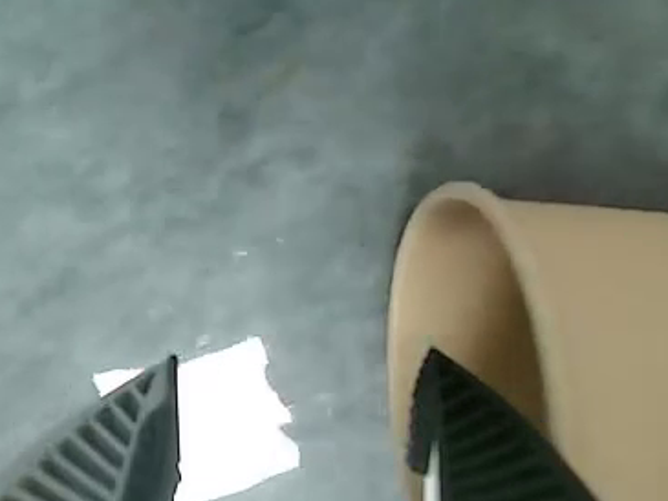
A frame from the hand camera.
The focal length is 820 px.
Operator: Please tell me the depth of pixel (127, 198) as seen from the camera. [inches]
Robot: I'd say 6.5 in.
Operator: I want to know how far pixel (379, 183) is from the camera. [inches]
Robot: Around 6.6 in.
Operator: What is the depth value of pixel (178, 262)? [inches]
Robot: Approximately 6.6 in.
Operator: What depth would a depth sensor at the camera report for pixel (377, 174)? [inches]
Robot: Maybe 6.5 in.
